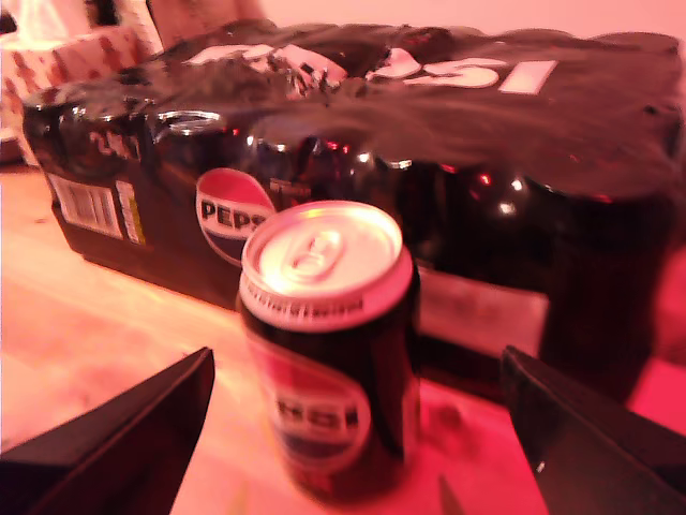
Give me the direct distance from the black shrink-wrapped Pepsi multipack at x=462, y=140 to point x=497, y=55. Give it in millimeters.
I'd say 141 millimeters.
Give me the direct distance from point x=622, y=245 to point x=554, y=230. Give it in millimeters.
I'd say 24 millimeters.
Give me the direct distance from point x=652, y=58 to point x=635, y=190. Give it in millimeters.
I'd say 174 millimeters.
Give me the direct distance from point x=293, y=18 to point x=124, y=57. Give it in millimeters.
I'd say 174 millimeters.
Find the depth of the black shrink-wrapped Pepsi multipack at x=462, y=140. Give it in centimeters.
Approximately 21.4 centimeters.
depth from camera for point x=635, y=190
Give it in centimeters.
Estimated at 17.0 centimeters.
